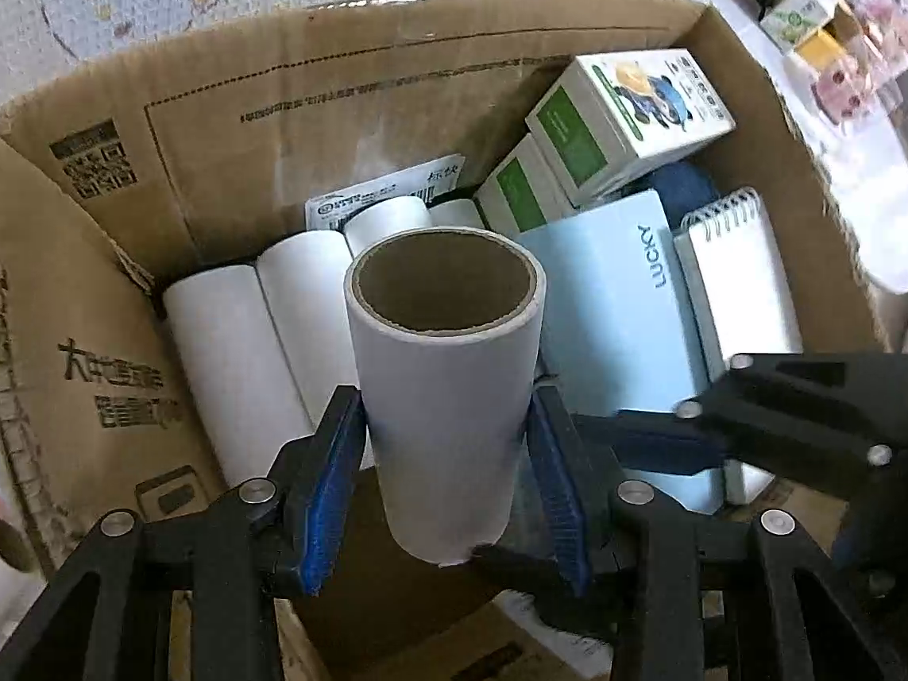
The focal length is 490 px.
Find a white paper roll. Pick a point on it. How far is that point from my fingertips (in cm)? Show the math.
Where the fingertips would meet: at (452, 401), depth ≈ 13.1 cm
White paper roll: at (443, 307), depth ≈ 12.7 cm
Forward = object depth - fingertip depth = 12.7 - 13.1 = -0.4 cm
Right of the fingertips ≈ -0.2 cm
Down from the fingertips ≈ -2.6 cm
Total distance = √(forward² + right² + down²) = √((-0.4)² + (-0.2)² + (-2.6)²) = 2.6 cm
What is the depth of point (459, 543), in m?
0.130
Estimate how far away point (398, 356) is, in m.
0.091
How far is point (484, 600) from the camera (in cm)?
23.3
